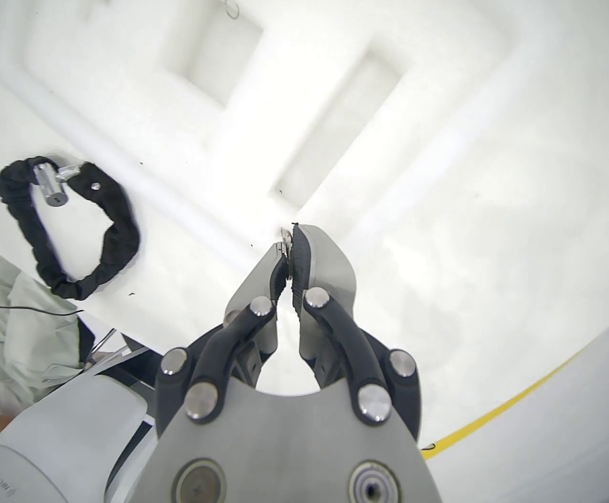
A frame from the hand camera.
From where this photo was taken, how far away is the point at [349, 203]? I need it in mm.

~162 millimeters.

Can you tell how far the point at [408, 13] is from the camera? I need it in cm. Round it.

~10 centimeters.

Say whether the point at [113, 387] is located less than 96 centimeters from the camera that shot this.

Yep.

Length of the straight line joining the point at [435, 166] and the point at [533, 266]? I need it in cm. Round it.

~12 centimeters.

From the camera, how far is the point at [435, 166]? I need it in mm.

~143 millimeters.

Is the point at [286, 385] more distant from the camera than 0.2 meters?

Yep.

